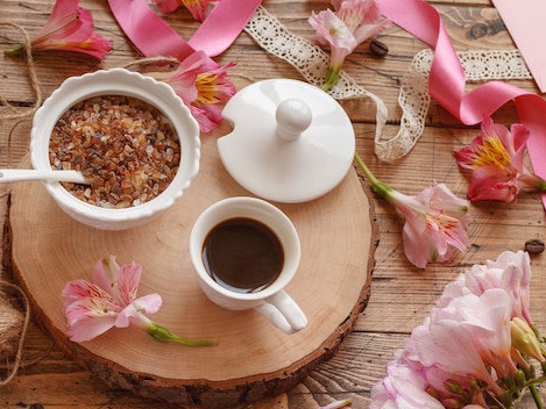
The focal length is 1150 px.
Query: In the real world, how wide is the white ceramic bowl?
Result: approx. 98 millimetres
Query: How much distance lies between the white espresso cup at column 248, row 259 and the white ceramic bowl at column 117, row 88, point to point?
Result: approx. 130 millimetres
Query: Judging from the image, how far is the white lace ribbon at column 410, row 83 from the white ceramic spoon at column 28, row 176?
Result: approx. 291 millimetres
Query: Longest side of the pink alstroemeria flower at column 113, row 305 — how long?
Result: approx. 94 millimetres
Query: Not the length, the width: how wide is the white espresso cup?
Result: approx. 65 millimetres
